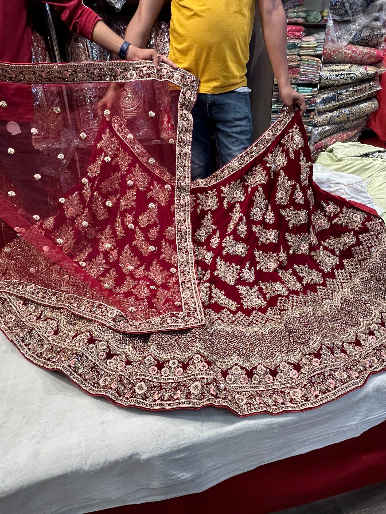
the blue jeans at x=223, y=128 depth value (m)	2.1
